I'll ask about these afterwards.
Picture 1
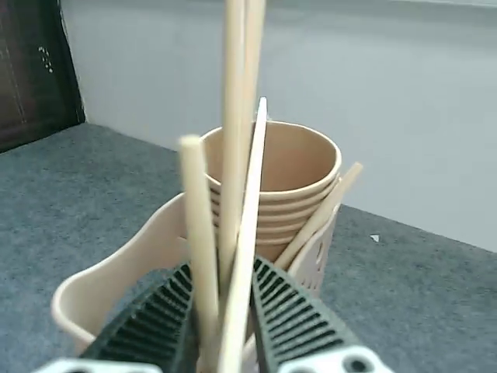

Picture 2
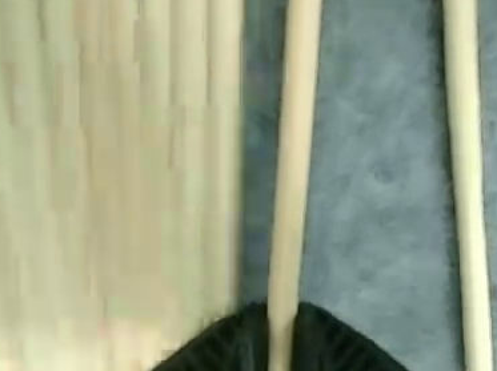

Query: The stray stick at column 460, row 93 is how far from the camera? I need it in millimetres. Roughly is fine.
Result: approximately 127 mm
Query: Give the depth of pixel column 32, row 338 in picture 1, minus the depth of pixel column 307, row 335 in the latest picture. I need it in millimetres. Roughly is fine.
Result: 163 mm
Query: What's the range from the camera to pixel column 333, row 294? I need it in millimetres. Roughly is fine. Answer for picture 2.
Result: approximately 140 mm
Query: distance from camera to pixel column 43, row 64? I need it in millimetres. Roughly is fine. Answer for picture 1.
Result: approximately 603 mm
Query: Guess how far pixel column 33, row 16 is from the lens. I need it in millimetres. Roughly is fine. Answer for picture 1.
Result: approximately 564 mm
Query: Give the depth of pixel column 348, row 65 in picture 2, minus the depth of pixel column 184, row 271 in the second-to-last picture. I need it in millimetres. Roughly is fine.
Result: 22 mm
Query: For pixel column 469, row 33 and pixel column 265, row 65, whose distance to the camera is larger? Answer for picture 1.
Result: pixel column 265, row 65
